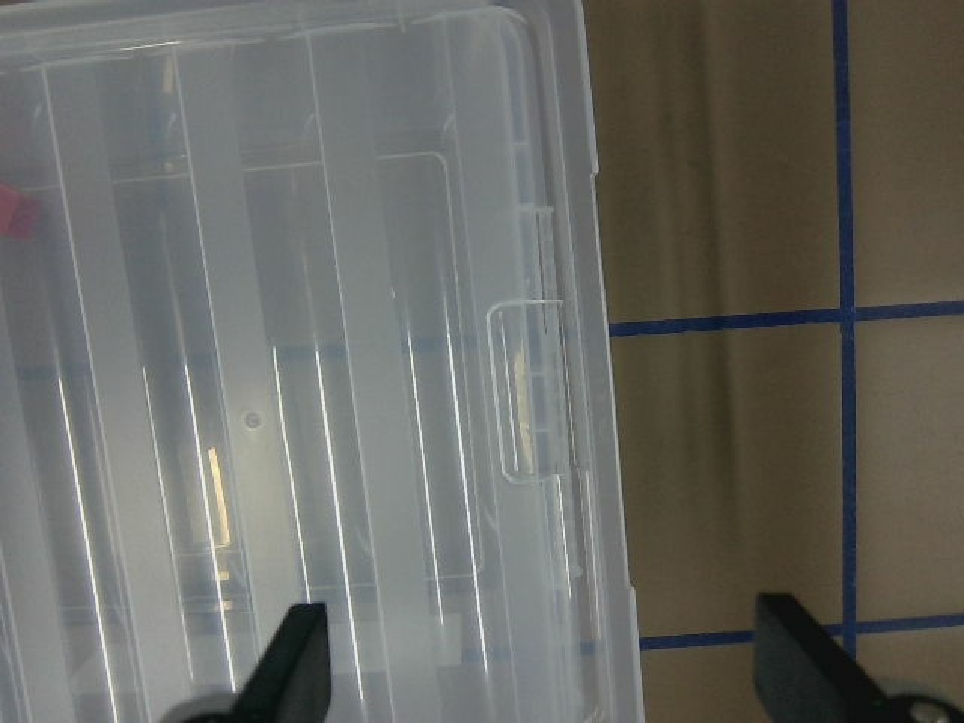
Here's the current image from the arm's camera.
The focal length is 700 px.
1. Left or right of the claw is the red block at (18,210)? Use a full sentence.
Compared with the jaws, the red block at (18,210) is off to the left.
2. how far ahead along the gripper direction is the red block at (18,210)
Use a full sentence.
Moving straight along its axis, the tool tip reaches the level of the red block at (18,210) after 0.290 m.
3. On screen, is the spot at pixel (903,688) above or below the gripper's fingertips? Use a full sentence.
In the shot, the spot at pixel (903,688) is below the gripper's fingertips.
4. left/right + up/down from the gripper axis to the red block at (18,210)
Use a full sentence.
Move the gripper 0.304 m to the left and 0.121 m up.
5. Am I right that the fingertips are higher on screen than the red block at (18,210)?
No.
